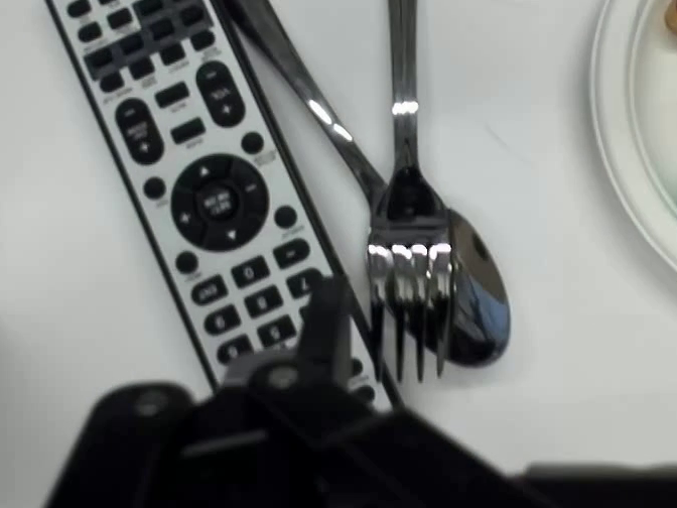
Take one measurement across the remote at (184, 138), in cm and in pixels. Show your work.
Actual size ≈ 5.0 cm
Opposite edges: (118, 168), (266, 103)
Apparent size = sqrt((266 - 118)^2 + (168 - 103)^2) = 162 px
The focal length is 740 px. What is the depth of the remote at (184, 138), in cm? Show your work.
Distance from the camera = focal length * actual size / apparent size = 740 * 5.0 / 162 = 22.8 cm
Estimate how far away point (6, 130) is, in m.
0.250
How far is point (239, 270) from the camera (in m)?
0.220
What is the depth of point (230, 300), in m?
0.221
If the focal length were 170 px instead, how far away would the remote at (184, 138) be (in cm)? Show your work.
Distance from the camera = focal length * actual size / apparent size = 170 * 5.0 / 162 = 5.2 cm
